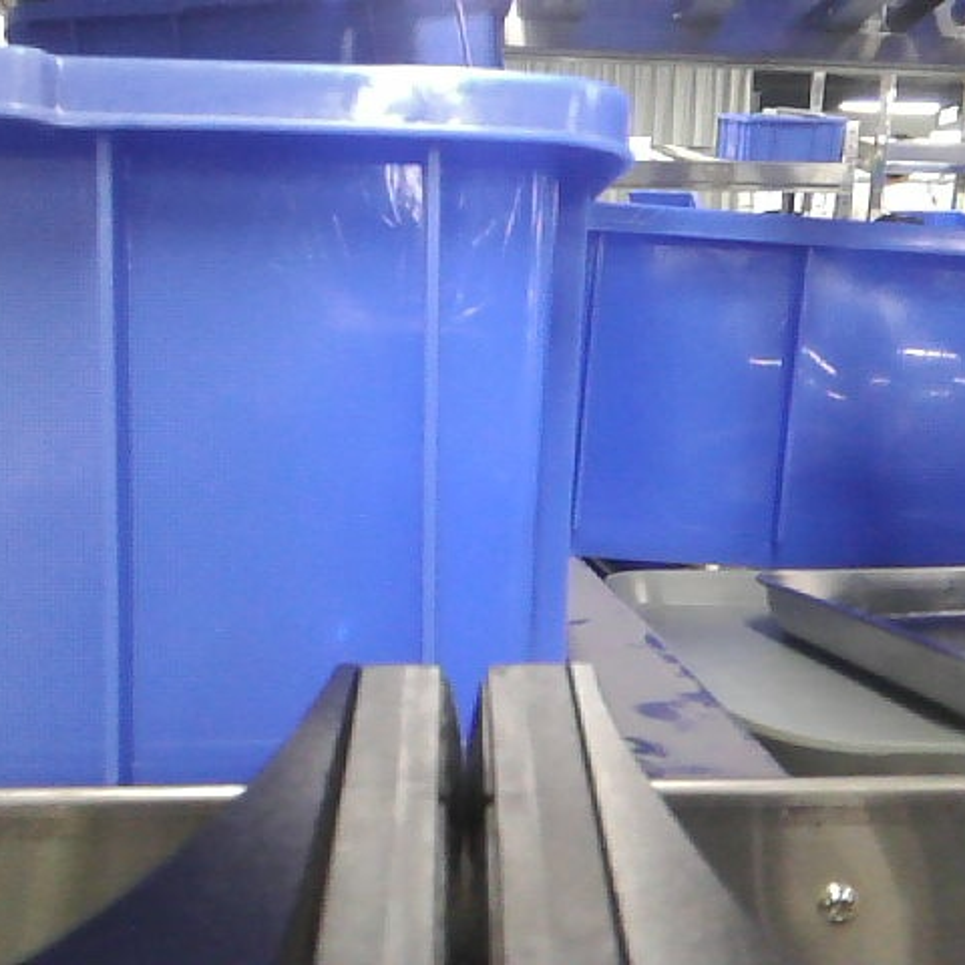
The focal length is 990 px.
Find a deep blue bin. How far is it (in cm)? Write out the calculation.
Pixel: (206, 342)
Edge pixels: (227, 65), (227, 779)
Span in pixels = 779 - 65 = 714 px
True span ≈ 16.3 cm
Distance from the camera = focal length · true span / span in pixels = 990 · 16.3 / 714 = 22.6 cm
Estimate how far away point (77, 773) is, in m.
0.24
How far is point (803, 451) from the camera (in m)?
0.51
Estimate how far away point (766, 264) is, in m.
0.50
